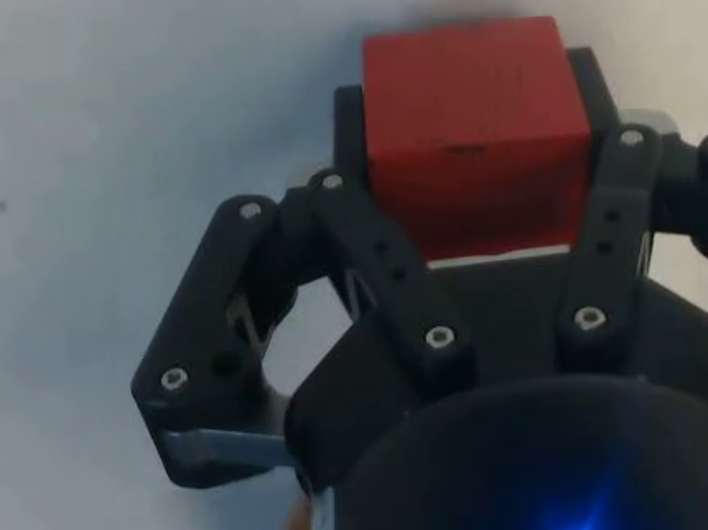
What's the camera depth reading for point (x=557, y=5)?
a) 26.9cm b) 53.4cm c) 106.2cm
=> a)
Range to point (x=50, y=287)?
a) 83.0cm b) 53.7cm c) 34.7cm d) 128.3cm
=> c)
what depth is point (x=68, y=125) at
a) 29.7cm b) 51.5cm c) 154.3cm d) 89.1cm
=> a)
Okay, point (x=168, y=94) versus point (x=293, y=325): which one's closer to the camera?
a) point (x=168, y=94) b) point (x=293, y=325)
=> a)
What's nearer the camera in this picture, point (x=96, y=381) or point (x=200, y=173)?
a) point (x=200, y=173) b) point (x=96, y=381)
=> a)
